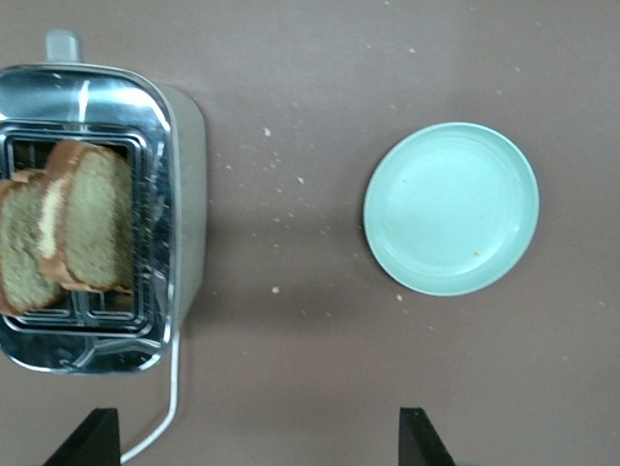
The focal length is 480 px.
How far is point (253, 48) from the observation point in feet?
1.675

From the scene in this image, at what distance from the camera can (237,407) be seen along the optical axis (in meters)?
0.602

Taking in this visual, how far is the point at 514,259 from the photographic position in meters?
0.559

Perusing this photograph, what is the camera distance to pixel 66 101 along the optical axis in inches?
13.29

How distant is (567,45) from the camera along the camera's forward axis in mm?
536

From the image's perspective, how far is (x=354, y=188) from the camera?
0.552 metres

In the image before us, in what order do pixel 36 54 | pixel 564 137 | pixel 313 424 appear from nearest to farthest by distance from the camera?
pixel 36 54, pixel 564 137, pixel 313 424

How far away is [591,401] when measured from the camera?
25.08 inches

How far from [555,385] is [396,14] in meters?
0.505

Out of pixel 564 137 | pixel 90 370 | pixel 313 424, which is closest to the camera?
pixel 90 370

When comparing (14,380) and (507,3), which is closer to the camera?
(507,3)

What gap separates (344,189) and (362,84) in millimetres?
118

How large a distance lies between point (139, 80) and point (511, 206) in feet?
1.396

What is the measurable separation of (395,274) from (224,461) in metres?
0.336

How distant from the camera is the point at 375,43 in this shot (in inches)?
20.44

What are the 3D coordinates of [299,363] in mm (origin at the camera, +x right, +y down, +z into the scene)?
(-14, 164, 595)

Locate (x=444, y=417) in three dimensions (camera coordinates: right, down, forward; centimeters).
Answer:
(17.6, 24.3, 62.6)

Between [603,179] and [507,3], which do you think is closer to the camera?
[507,3]

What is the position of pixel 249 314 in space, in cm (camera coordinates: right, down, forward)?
(-7.4, 9.9, 57.6)

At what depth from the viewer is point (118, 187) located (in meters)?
0.364

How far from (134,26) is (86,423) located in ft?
1.549

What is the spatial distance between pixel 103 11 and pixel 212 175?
0.672 ft

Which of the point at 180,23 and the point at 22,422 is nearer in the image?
the point at 180,23
